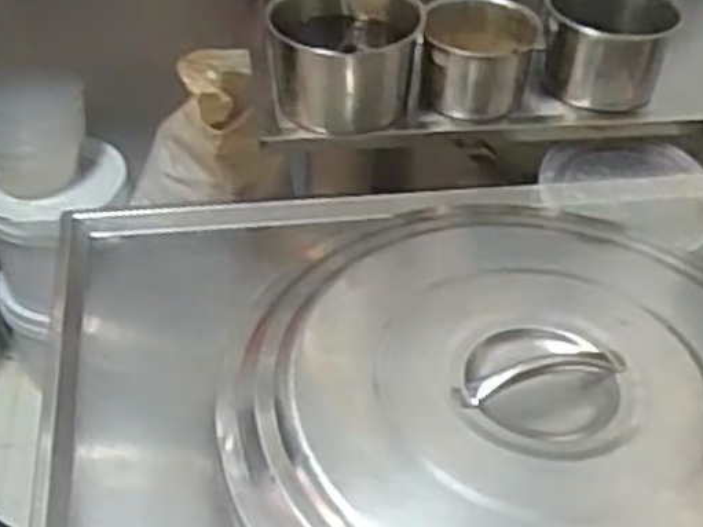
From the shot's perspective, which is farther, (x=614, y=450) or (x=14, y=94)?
(x=14, y=94)

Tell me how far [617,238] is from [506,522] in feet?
1.13

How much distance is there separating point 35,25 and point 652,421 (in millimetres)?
1077

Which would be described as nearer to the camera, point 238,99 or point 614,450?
point 614,450

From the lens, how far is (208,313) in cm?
88.1

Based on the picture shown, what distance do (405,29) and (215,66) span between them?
469 mm

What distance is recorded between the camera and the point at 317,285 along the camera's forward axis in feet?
2.86

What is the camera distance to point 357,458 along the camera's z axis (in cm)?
69.7

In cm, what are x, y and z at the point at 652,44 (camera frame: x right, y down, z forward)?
(28.8, -21.0, 98.0)

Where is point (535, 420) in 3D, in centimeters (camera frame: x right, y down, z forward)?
(13.1, 11.1, 73.8)

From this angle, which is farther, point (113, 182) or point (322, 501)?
point (113, 182)

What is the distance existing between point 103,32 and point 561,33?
721mm

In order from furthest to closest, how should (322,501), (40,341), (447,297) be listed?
(40,341), (447,297), (322,501)

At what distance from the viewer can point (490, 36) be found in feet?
3.32

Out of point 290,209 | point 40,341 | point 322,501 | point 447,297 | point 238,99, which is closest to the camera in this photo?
point 322,501

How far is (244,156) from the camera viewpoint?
133.5 cm

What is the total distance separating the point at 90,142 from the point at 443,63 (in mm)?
737

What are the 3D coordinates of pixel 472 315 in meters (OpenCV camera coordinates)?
(0.094, 0.041, 0.803)

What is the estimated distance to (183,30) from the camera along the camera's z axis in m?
1.39

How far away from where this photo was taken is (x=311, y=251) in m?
0.93

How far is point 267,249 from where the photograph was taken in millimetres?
937

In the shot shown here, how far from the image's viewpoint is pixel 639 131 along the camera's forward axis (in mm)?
1029

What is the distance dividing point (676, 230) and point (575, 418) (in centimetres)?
28.7
